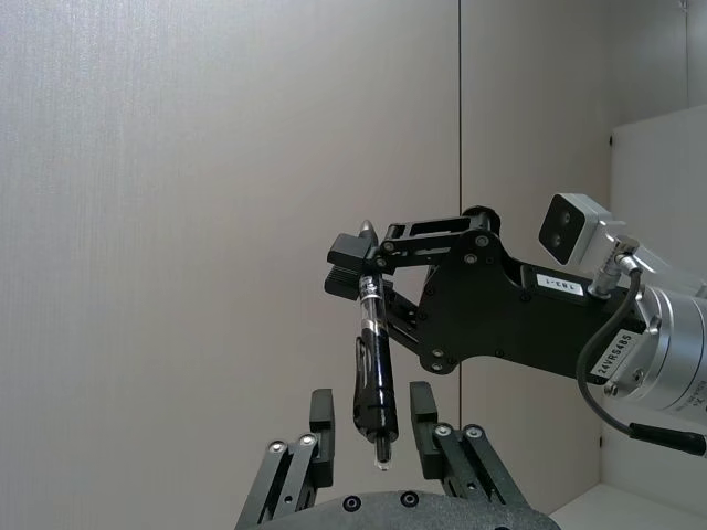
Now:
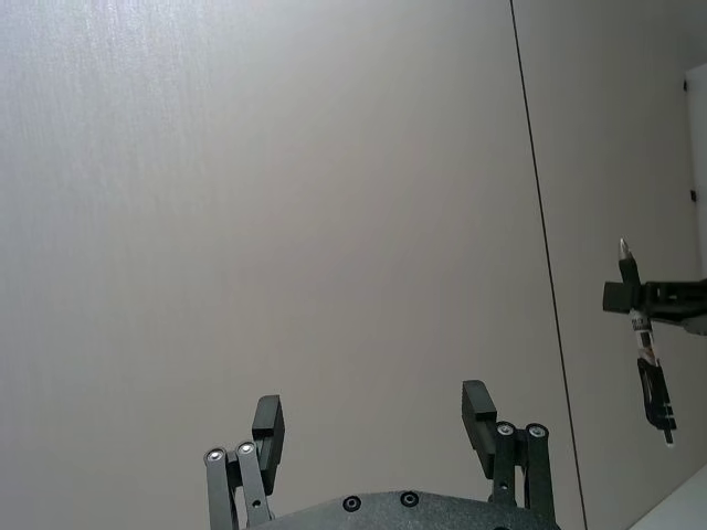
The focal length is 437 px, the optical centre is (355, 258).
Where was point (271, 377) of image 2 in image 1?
[140, 316]
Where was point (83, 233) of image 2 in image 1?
out of view
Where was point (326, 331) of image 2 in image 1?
[212, 282]
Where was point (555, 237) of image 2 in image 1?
hidden
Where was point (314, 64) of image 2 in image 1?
[248, 17]
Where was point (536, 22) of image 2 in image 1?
[481, 42]
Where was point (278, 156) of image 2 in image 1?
[192, 95]
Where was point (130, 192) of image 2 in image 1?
[10, 88]
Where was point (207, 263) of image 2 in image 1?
[88, 183]
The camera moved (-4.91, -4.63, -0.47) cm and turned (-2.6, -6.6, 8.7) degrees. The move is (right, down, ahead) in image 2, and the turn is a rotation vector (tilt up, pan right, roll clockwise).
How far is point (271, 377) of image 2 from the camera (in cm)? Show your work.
Match in image 1: (140, 316)
Lens distortion: small
Without the rotation = (140, 316) rotated by (2.6, 6.6, -8.7) degrees = (209, 320)
Parallax in x = 209 - 271 = -62 px
Pixels from centre = 209 - 355 = -146 px
Depth = (focal length * move right - pixels from centre * move ahead) / parallax = (437 * (-4.91) - (-146) * (-0.47)) / (-62) = (-2145.67 - 68.62) / (-62) = -2214.29 / (-62) = 35.7 cm
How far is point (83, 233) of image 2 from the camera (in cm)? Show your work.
Match in image 1: out of view, so can't triangulate
Depth by eye ≈ 29.5 cm
